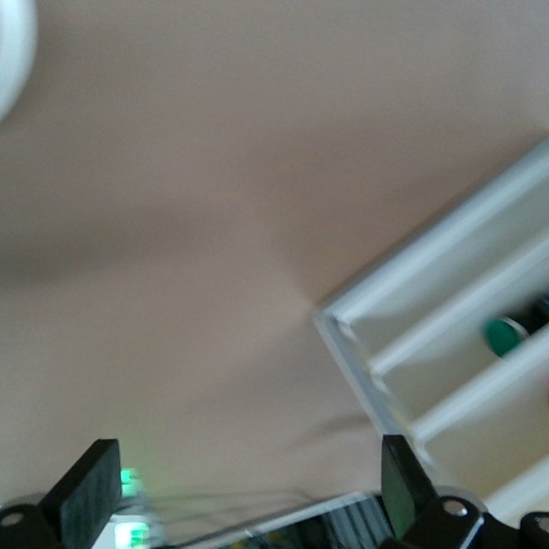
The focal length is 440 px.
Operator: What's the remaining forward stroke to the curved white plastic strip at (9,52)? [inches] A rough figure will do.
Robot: ~3 in
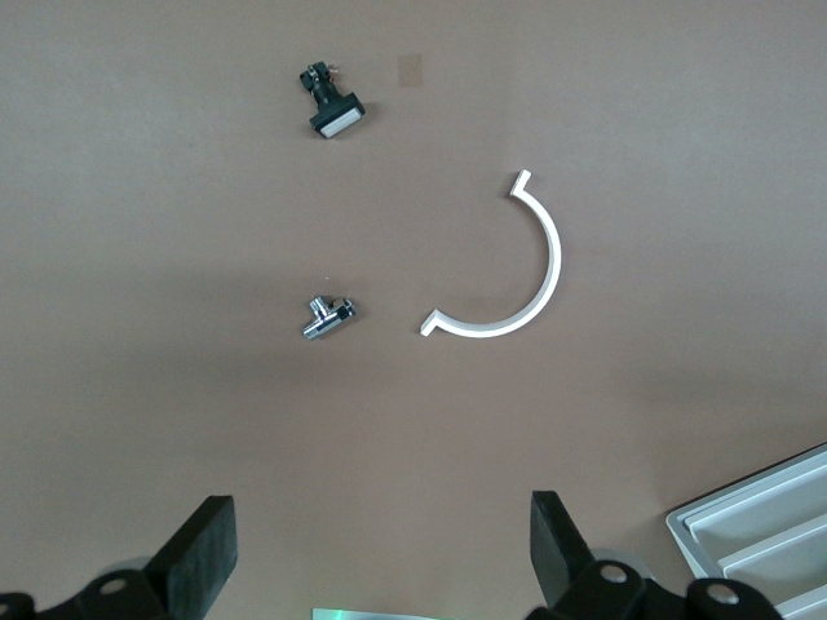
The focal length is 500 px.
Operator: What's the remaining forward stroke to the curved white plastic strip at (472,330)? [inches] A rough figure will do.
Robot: ~14 in
